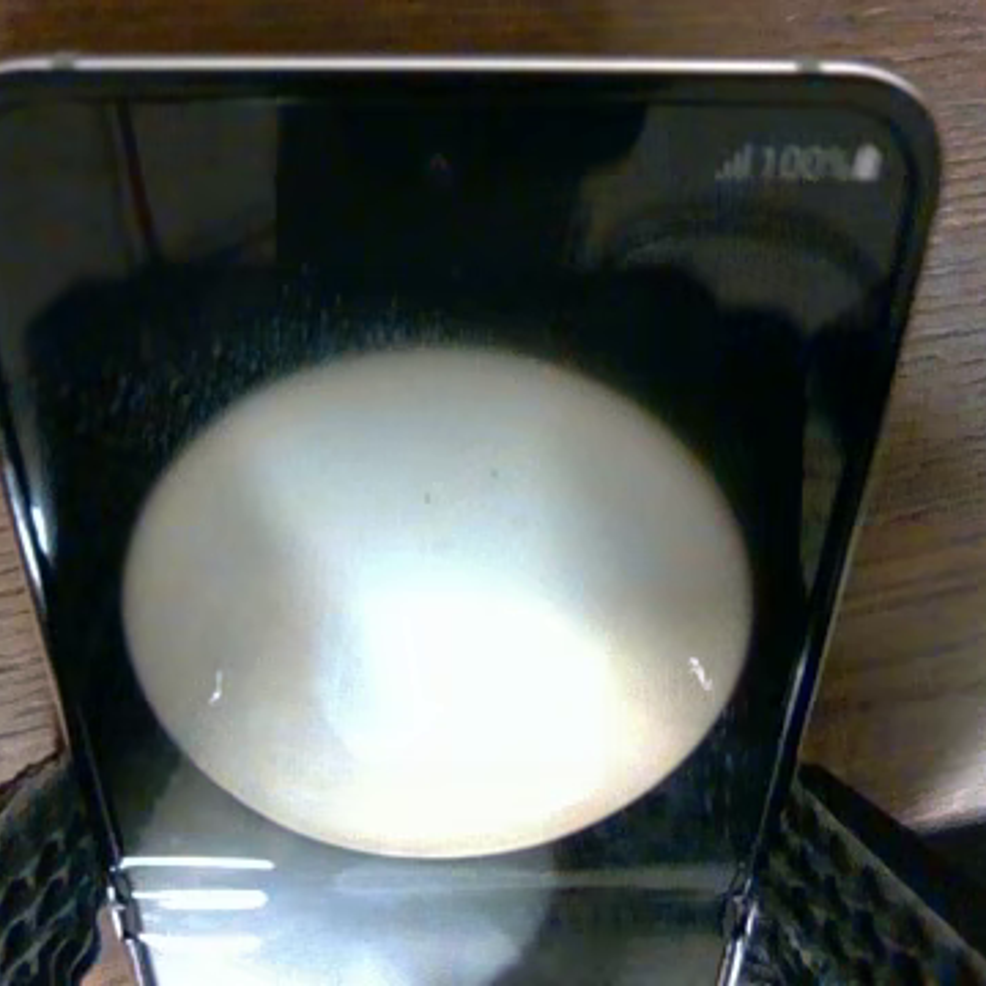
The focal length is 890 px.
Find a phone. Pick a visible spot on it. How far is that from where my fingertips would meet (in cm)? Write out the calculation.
Where the fingertips would meet: pixel (445, 809), depth ≈ 9.5 cm
Phone: pixel (357, 286), depth ≈ 6.7 cm
Forward = object depth - fingertip depth = 6.7 - 9.5 = -2.8 cm
Right of the fingertips ≈ -0.6 cm
Down from the fingertips ≈ -4.9 cm
Total distance = √(forward² + right² + down²) = √((-2.8)² + (-0.6)² + (-4.9)²) = 5.7 cm
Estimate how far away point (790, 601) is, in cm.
8.1
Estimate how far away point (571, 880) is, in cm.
9.2
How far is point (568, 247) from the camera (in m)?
0.067
